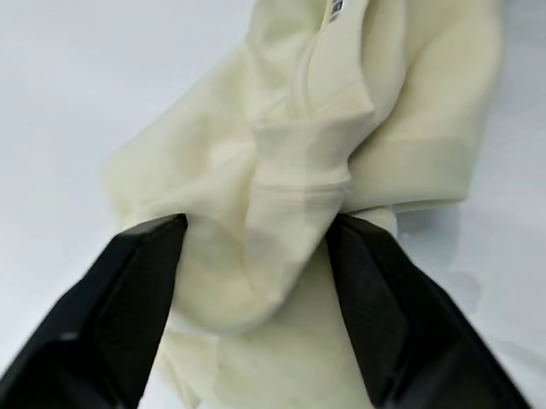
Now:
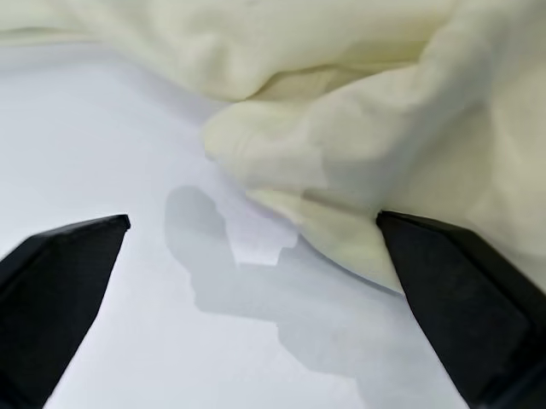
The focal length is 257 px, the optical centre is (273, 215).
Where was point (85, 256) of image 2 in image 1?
on the gripper
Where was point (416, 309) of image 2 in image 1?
on the gripper
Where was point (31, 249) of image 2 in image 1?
on the gripper
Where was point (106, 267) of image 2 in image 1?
on the gripper
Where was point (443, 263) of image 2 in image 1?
on the gripper
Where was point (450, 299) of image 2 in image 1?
on the gripper
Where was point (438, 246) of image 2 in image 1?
on the gripper
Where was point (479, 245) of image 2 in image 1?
on the gripper
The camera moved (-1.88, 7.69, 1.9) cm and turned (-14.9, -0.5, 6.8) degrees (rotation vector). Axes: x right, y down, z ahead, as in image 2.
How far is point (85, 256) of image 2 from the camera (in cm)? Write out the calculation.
Match in image 1: it moves with the camera, so can't triangulate
Depth by eye ≈ 7.7 cm
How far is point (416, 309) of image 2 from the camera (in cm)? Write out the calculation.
Match in image 1: it moves with the camera, so can't triangulate
Depth by eye ≈ 7.7 cm
